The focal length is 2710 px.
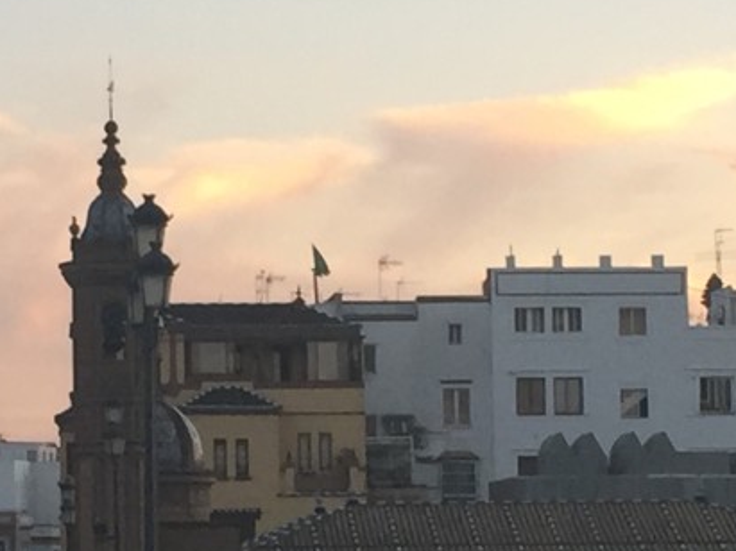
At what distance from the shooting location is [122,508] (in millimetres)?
70941

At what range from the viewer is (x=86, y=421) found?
76.4 meters

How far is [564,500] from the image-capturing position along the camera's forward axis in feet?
256

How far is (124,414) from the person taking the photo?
62.3 m

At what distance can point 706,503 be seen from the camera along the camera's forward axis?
7299 centimetres

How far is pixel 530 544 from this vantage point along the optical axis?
2688 inches

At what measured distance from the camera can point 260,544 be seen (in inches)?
2629
